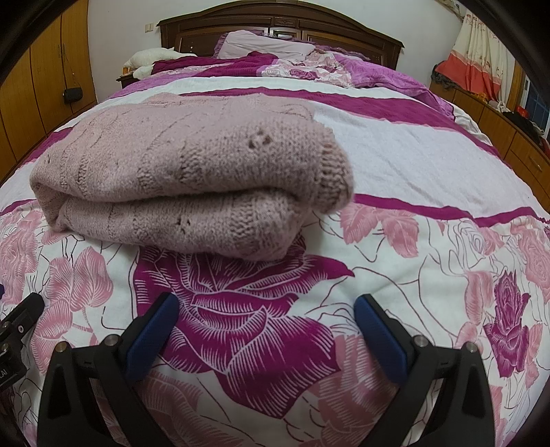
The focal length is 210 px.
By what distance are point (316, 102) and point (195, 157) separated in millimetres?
264

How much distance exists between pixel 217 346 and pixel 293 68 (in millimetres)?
763

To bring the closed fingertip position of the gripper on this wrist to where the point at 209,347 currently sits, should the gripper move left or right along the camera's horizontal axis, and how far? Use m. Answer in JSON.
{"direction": "left", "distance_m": 0.027}

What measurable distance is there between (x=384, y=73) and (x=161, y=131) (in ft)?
2.21

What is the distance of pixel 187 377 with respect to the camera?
0.240 feet

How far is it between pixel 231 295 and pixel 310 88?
496 millimetres

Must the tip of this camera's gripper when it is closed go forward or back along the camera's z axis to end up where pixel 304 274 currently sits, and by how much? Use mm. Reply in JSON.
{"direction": "back", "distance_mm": 26}

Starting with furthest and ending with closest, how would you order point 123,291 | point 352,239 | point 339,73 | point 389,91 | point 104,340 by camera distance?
point 339,73 > point 389,91 > point 352,239 > point 123,291 > point 104,340

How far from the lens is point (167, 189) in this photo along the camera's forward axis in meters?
0.08

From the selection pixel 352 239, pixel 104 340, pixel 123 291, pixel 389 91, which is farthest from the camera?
pixel 389 91

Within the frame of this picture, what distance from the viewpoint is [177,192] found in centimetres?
8.0

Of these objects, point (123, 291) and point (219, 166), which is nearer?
point (219, 166)

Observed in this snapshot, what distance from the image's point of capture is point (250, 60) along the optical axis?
631 mm

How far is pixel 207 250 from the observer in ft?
0.28

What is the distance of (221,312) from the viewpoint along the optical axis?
3.67 inches

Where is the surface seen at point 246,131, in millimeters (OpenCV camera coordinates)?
(-7, -37, 70)

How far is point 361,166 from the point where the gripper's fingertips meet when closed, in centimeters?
13.7

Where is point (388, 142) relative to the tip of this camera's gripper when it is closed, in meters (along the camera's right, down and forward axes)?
(0.149, -0.150, 0.079)

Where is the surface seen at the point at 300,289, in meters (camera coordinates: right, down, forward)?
(0.017, 0.026, 0.098)

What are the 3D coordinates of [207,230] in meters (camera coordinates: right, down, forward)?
(-0.023, -0.002, 0.081)

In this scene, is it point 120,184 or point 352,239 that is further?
point 352,239

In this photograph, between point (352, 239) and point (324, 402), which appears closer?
point (324, 402)

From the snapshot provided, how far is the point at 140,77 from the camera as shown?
3.368 ft

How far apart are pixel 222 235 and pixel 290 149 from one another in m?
0.04

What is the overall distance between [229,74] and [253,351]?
70.0 cm

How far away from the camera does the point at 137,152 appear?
82mm

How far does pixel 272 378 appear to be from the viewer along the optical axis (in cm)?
7.5
